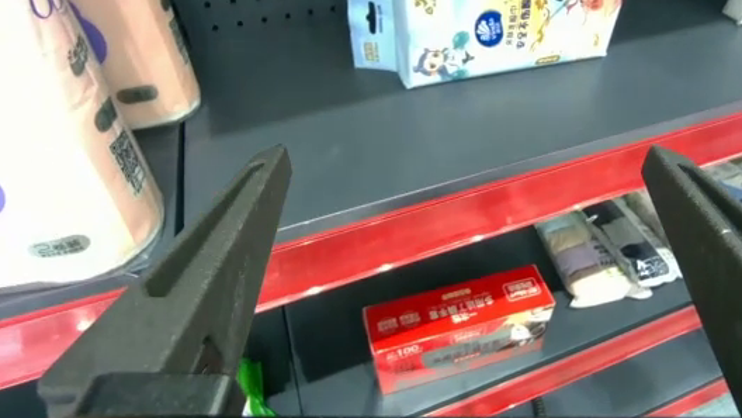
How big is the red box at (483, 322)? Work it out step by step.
True span ≈ 23.6 cm
Endpoints: (371, 351), (554, 305)
Apparent span = √((554 − 371)² + (351 − 305)²) = 189 px
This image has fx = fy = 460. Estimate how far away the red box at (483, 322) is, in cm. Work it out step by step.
Depth = focal length × true span / apparent span = 460 × 23.6 / 189 = 57.4 cm
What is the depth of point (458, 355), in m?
0.602
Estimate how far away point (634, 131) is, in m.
0.365
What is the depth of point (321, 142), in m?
0.364
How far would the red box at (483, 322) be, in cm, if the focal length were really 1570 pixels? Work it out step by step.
Depth = focal length × true span / apparent span = 1570 × 23.6 / 189 = 196.0 cm
